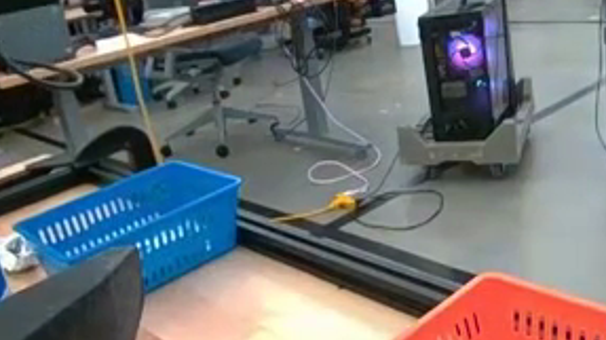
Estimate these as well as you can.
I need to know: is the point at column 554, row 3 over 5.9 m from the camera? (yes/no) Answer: No
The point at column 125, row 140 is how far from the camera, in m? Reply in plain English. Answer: 0.79 m from the camera.
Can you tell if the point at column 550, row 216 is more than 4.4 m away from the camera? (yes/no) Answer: No
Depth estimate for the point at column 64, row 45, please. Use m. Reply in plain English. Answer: Looks like 2.03 m.
